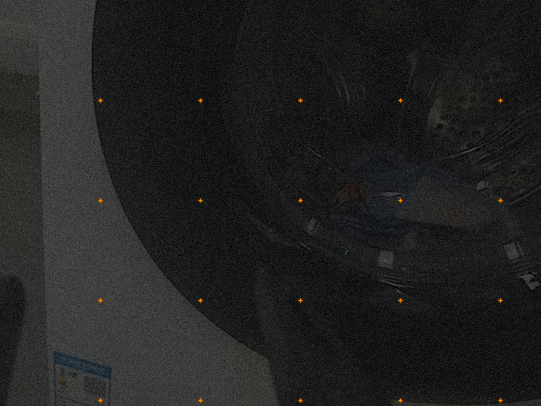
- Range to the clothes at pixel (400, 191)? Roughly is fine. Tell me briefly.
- Roughly 47 centimetres from the viewpoint.
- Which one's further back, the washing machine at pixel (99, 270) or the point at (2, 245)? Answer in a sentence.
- The point at (2, 245) is further.
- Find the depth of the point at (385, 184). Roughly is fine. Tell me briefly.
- About 47 centimetres.
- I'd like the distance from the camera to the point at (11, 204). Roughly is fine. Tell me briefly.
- Somewhere near 90 centimetres.
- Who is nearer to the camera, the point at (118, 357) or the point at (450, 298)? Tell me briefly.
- The point at (450, 298).
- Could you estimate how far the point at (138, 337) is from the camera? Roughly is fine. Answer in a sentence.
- The depth is 49 centimetres.
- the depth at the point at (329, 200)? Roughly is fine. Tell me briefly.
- 48 centimetres, roughly.
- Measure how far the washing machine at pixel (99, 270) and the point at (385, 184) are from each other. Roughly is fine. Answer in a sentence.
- I'd say 25 centimetres.
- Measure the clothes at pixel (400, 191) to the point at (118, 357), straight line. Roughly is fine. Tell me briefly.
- About 30 centimetres apart.
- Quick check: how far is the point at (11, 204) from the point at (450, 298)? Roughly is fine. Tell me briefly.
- About 76 centimetres.
